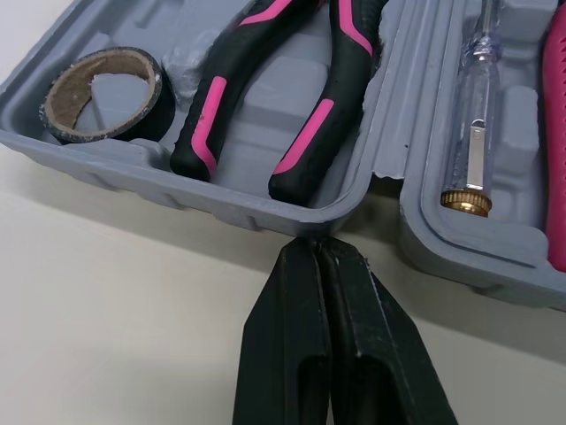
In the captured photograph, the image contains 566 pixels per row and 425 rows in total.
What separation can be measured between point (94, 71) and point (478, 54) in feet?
0.429

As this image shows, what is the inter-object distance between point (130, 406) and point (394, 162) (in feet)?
0.297

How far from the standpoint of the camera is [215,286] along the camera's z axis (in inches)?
3.82

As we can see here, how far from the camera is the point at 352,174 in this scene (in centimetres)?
8.8

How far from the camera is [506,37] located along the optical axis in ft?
0.381

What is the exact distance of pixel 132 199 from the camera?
4.40 inches

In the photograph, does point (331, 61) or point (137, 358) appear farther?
point (331, 61)

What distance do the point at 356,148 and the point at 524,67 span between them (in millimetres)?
72

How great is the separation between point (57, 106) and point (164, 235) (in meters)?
0.058

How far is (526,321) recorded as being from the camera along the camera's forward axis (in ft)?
0.286

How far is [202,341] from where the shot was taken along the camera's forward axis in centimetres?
9.2

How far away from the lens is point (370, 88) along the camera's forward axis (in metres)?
0.103

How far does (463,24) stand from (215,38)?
8.3cm

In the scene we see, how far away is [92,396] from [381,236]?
0.287 feet

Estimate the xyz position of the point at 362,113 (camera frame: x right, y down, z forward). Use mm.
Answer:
(23, -29, 103)

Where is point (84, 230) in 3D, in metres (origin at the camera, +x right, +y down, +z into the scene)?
(-0.063, 0.005, 0.108)

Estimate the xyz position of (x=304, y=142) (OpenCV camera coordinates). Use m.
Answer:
(0.005, -0.019, 0.093)

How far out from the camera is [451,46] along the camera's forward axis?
0.342 ft

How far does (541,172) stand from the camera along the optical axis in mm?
99

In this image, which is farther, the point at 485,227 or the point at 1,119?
the point at 1,119

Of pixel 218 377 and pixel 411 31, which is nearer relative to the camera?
pixel 218 377
